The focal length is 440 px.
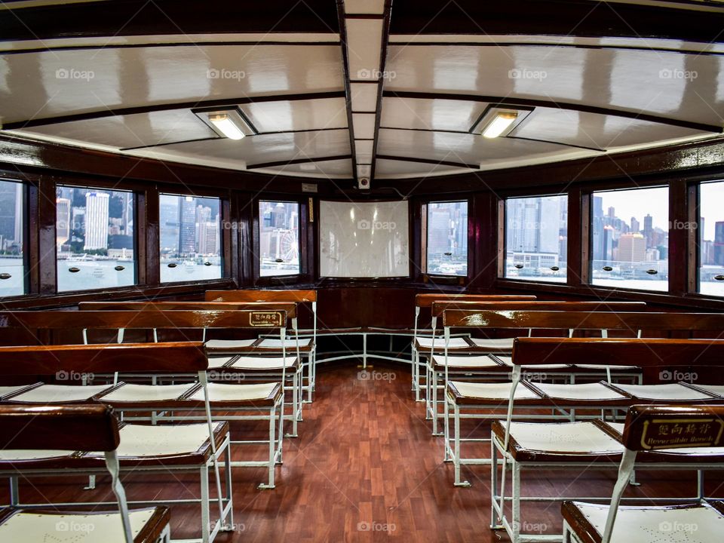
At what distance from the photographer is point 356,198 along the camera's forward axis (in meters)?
5.79

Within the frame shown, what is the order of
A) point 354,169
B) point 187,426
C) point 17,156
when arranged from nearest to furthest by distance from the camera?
1. point 187,426
2. point 17,156
3. point 354,169

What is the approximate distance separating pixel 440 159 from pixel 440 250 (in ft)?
4.27

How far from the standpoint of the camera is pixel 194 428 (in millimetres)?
1991

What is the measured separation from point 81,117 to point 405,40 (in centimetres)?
245

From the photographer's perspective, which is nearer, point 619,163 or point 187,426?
point 187,426

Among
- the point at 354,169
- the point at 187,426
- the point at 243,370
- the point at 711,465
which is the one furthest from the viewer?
the point at 354,169

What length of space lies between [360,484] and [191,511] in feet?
3.01

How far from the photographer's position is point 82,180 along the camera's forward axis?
397 centimetres

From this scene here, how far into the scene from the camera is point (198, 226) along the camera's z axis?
4992mm

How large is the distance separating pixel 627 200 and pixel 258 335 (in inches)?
159

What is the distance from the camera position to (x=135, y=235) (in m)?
4.46

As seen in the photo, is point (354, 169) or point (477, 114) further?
point (354, 169)

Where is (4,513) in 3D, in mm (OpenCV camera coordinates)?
(-1052, 712, 1296)

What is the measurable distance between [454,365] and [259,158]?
3.19 meters

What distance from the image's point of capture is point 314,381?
4.34m

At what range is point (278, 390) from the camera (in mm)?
2570

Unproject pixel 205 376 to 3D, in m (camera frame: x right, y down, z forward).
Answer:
(-0.60, 0.40, 1.69)

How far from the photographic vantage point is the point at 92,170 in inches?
155

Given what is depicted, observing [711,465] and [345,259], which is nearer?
[711,465]

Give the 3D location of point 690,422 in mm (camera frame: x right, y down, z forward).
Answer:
(706, 325, 946)

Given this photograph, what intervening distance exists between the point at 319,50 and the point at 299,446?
253 centimetres

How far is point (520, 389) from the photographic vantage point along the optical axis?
2.49m
